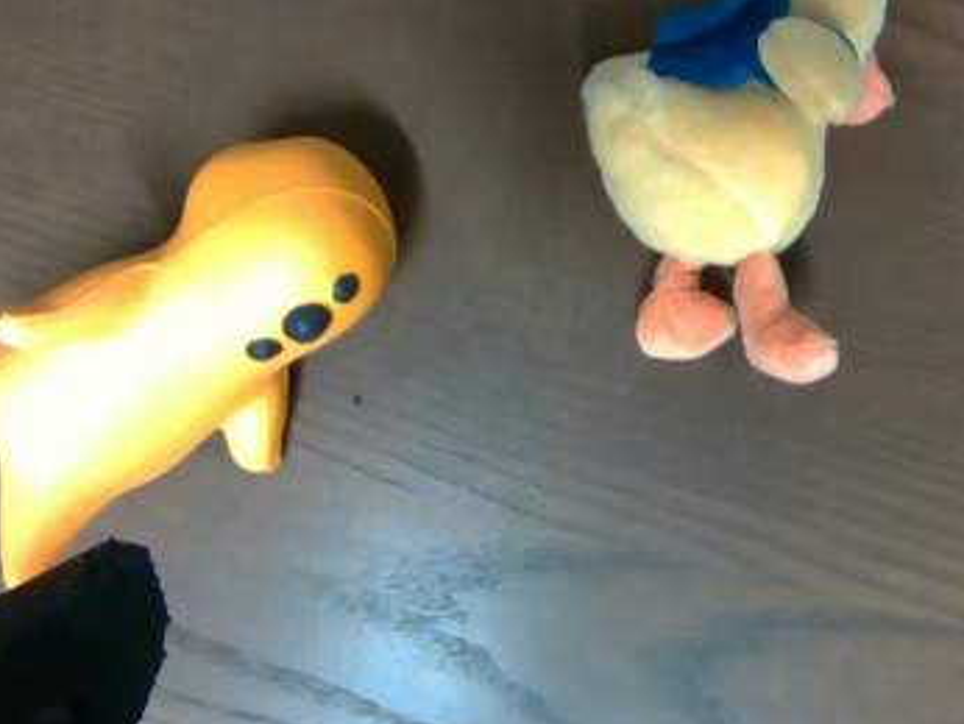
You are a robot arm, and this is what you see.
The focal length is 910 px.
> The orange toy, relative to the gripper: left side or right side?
Left.
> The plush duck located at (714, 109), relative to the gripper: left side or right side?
Right.
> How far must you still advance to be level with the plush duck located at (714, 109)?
Approx. 17.7 centimeters.
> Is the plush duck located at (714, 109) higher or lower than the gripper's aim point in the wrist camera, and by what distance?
0.2 centimeters up.
